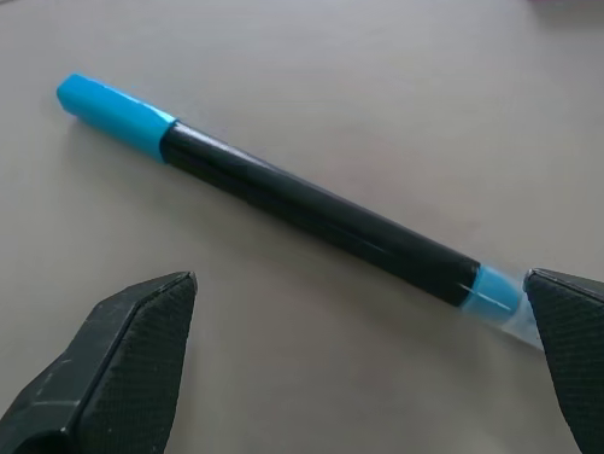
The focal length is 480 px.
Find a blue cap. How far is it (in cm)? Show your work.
Location: (122, 116)
Opposite edges: (106, 131), (126, 94)
Size in the image = √((126 − 106)² + (131 − 94)²) = 42 px
Actual size ≈ 1.1 cm
Depth = focal length × actual size ÷ size in the image = 480 × 1.1 ÷ 42 = 12.6 cm
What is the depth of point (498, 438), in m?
0.097
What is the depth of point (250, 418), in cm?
9.7
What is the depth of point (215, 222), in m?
0.118
